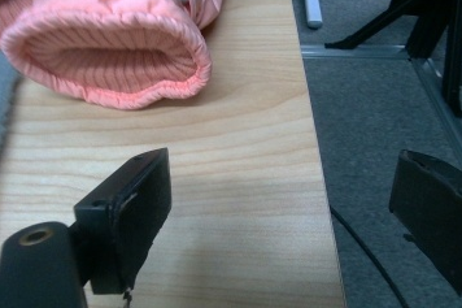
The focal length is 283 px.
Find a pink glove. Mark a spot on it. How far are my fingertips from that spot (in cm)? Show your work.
Where the fingertips would meet: pixel (274, 168), depth: about 11.2 cm
Pink glove: pixel (109, 62), depth: about 14.4 cm
Forward = object depth - fingertip depth = 14.4 - 11.2 = 3.2 cm
Right of the fingertips: about -8.2 cm
Down from the fingertips: about -5.2 cm
Total distance = sqrt(forward^2 + right^2 + down^2) = sqrt(3.2^2 + (-8.2)^2 + (-5.2)^2) = 10.2 cm
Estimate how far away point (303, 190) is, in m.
0.13
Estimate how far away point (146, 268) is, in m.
0.11
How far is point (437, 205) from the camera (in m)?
0.07
